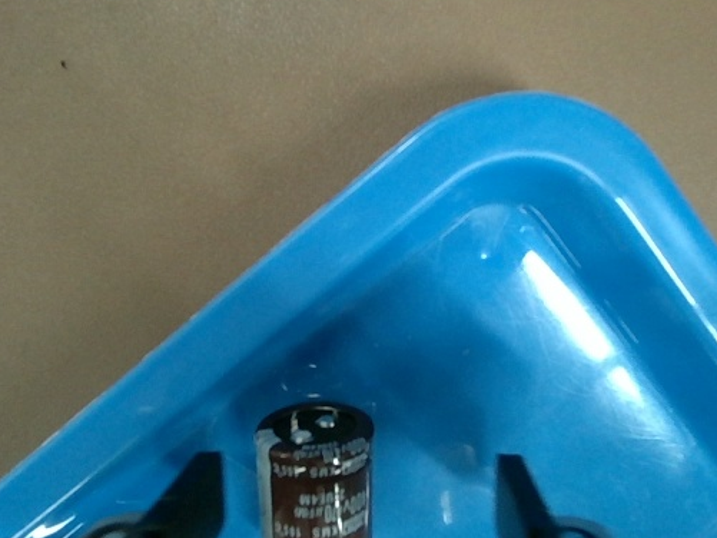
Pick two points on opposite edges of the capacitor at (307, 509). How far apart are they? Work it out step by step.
Actual size ≈ 2.7 cm
Edge pixels: (261, 509), (369, 509)
Size in pixels = 369 - 261 = 108 px
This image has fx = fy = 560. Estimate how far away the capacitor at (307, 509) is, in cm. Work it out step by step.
Distance from the camera = focal length × actual size / size in pixels = 560 × 2.7 / 108 = 14.0 cm
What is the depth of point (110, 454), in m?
0.126
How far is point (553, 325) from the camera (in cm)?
15.0
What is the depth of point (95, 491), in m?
0.137
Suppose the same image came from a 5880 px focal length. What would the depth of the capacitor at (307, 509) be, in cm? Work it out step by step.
Distance from the camera = focal length × actual size / size in pixels = 5880 × 2.7 / 108 = 147.0 cm
